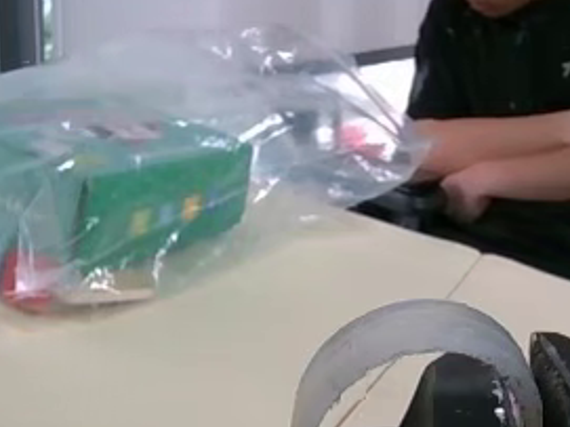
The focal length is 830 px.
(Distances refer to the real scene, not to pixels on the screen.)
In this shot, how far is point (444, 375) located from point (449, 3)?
116.7cm

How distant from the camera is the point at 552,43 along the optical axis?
3.527ft

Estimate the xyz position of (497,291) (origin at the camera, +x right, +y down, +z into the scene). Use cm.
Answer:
(15.8, 5.7, 60.5)

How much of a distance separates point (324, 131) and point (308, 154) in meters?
0.032

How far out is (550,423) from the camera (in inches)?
3.09

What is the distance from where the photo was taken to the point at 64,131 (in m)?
0.531

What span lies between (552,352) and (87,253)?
0.442 meters

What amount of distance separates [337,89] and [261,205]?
0.420 ft

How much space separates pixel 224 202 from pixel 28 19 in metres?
0.393

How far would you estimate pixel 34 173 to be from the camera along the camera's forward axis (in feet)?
1.598

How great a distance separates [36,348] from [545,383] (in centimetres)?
43.1

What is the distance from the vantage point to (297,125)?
0.666 m

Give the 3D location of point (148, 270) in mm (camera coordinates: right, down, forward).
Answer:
(-83, 37, 542)

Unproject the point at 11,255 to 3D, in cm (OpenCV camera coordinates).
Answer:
(-15.1, 2.5, 49.9)

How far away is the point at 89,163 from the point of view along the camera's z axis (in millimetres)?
508

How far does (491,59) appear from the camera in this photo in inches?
44.28

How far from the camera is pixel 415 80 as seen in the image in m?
1.232

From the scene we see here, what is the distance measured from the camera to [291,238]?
2.142 feet
